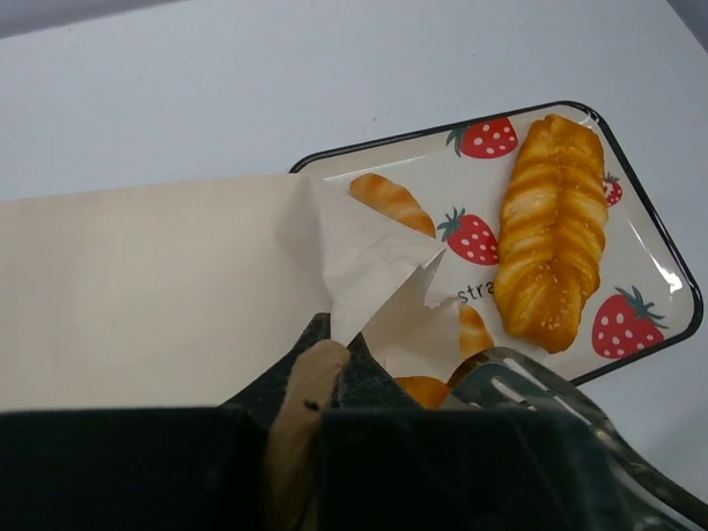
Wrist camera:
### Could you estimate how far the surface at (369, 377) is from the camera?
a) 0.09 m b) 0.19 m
a

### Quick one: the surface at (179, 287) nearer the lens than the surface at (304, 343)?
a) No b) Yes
a

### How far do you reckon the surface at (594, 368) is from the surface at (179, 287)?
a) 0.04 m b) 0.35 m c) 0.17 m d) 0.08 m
b

